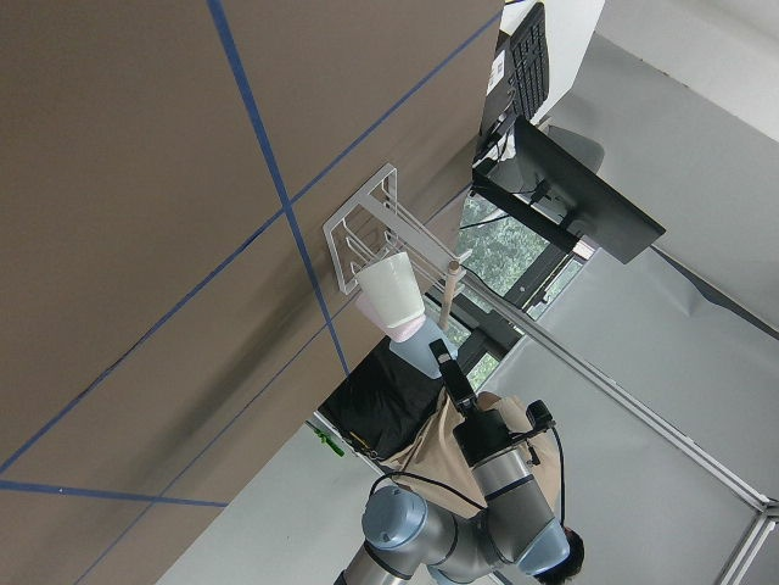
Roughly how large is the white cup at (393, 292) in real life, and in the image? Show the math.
Actual span ≈ 8.5 cm
Edge pixels: (379, 261), (407, 321)
Span in the image = √((407 - 379)² + (321 - 261)²) = 66 px
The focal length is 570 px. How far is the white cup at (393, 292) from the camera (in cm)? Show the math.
Distance from the camera = focal length · actual span / span in the image = 570 · 8.5 / 66 = 73.4 cm
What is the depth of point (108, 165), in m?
0.404
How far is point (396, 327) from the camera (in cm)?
75.1
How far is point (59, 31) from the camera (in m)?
0.316
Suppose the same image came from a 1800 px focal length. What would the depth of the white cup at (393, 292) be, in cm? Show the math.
Distance from the camera = focal length · actual span / span in the image = 1800 · 8.5 / 66 = 231.8 cm
